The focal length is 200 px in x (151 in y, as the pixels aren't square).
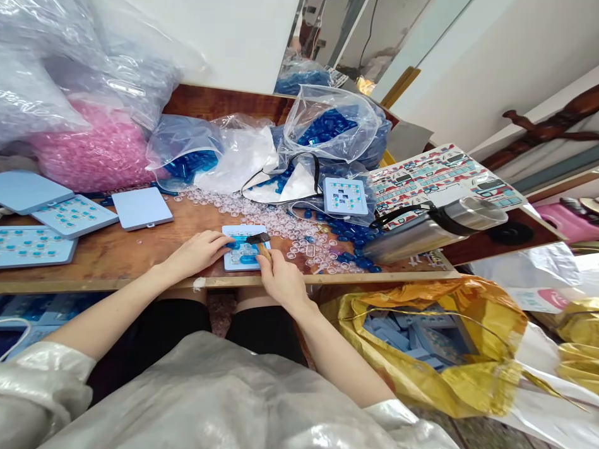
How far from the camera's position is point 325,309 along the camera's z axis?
0.628 meters

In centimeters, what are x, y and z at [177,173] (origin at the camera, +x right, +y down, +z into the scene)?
(-32.0, -18.1, 46.8)

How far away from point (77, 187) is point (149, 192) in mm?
145

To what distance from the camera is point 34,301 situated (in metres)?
0.338

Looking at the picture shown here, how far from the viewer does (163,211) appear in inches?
14.88

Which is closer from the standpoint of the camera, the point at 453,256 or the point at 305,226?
the point at 305,226

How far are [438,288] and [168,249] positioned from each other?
2.133 ft

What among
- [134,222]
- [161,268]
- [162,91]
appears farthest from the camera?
[162,91]

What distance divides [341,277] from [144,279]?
0.363m

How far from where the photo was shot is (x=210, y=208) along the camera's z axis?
456 millimetres

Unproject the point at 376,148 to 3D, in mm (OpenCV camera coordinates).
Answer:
(192, -261, 578)

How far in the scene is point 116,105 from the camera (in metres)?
0.348

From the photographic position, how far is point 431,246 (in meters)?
0.425

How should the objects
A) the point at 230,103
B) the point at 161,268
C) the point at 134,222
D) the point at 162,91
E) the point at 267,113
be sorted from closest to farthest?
the point at 161,268 → the point at 134,222 → the point at 162,91 → the point at 230,103 → the point at 267,113

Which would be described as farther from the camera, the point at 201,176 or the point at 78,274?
the point at 201,176

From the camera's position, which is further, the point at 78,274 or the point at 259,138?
the point at 259,138

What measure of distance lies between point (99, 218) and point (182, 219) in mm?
160

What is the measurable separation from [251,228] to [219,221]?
0.082 meters

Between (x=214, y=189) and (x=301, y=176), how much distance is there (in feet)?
0.747

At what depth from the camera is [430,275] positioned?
552 millimetres

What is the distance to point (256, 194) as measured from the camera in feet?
1.702

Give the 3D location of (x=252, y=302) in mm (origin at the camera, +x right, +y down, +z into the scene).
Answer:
(-110, 244, 466)

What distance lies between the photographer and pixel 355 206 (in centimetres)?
53.3
